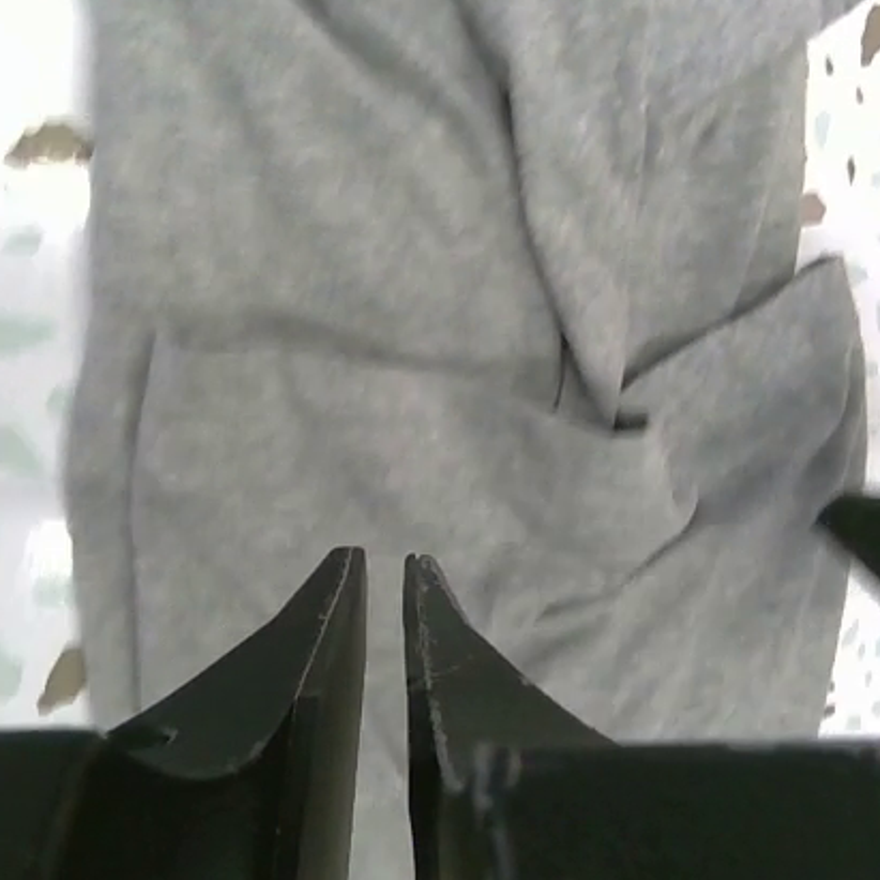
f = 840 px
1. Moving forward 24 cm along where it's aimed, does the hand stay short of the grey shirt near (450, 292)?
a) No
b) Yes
a)
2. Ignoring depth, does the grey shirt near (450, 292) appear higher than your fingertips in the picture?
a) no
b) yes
b)
